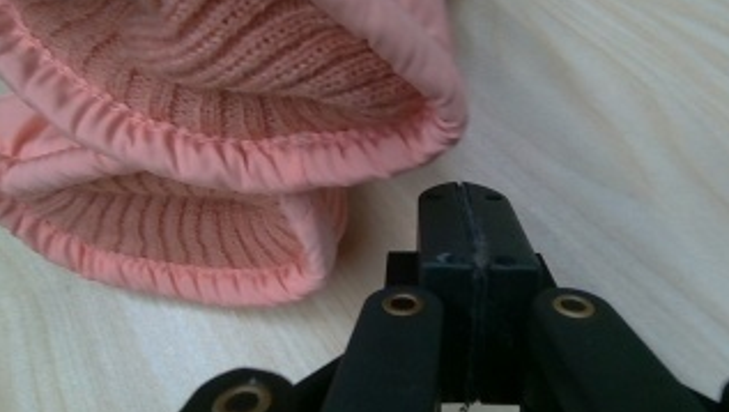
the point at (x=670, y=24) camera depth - 149 millimetres
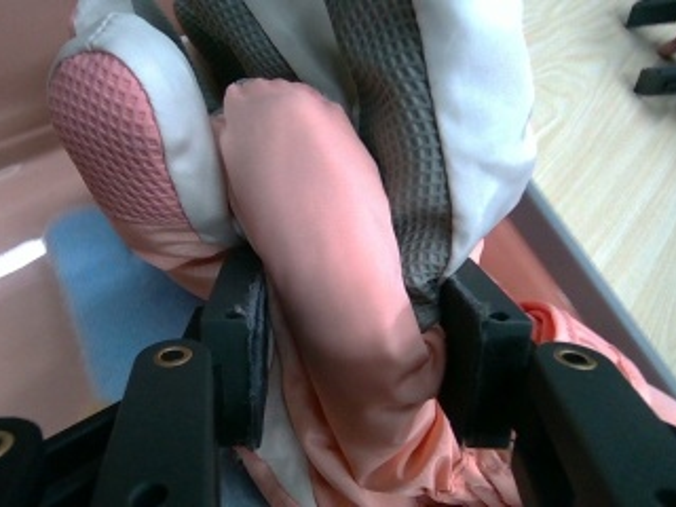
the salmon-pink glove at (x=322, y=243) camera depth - 76 millimetres
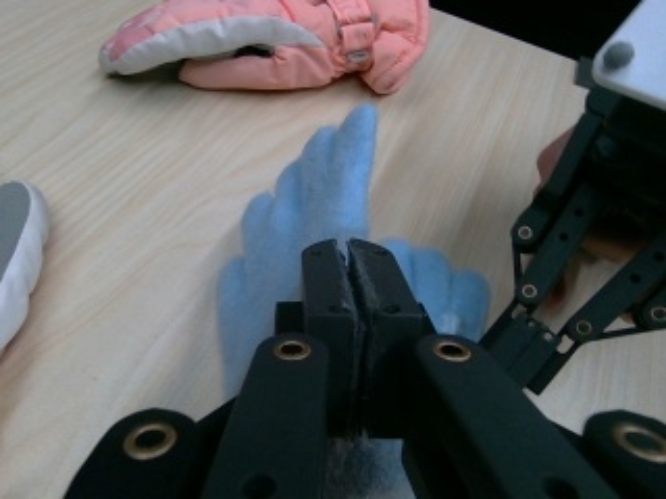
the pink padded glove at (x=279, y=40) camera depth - 262 millimetres
